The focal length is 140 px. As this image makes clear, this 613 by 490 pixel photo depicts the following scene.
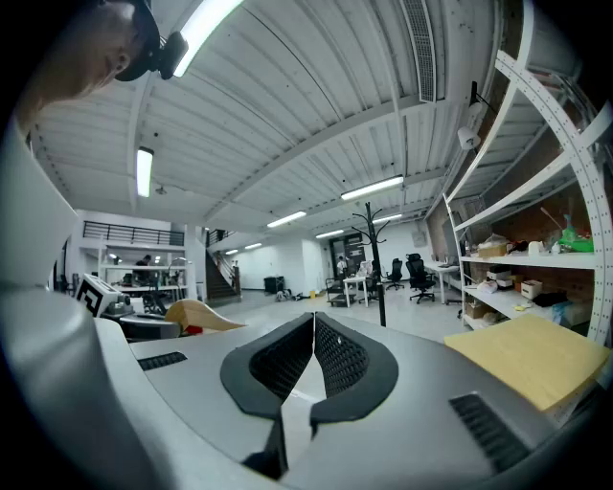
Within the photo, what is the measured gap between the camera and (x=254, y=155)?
6.268 feet

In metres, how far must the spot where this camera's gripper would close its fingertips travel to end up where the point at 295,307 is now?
4.70

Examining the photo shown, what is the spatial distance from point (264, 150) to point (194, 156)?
1.08 metres

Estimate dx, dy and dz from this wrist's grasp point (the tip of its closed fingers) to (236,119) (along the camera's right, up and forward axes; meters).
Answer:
(-0.865, 1.489, 1.146)

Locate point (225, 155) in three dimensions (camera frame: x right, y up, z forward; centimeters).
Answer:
(-128.4, 131.0, 178.0)

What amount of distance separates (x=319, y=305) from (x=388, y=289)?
9.076ft

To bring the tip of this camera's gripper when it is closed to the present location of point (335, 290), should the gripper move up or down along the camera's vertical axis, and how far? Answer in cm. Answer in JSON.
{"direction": "down", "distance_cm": 128.7}

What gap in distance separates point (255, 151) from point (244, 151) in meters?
0.16

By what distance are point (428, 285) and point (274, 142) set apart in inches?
161.36

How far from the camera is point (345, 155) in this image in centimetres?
214.9

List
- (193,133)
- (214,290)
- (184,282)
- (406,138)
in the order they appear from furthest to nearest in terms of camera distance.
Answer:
(214,290), (184,282), (406,138), (193,133)

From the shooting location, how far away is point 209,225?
3.73 meters

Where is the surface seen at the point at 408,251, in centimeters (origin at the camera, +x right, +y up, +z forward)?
(397.6, -34.1, 527.4)

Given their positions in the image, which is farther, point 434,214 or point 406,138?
point 434,214

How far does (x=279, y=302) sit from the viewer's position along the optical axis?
16.762 ft

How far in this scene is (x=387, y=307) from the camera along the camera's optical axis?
10.231ft

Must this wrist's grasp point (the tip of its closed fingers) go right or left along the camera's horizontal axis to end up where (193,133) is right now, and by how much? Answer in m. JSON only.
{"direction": "left", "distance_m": 1.464}

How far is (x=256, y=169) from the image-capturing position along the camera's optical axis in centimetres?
225.6

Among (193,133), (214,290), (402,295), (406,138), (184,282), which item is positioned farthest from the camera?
(214,290)

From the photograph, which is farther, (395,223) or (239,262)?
(239,262)

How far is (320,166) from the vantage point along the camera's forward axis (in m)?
2.35

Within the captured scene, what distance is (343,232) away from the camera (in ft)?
19.42

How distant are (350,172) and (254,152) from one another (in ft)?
5.89

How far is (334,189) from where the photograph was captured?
3.27m

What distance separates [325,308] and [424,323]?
2.56m

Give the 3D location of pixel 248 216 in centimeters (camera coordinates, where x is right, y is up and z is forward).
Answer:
(-189.2, 78.9, 410.7)
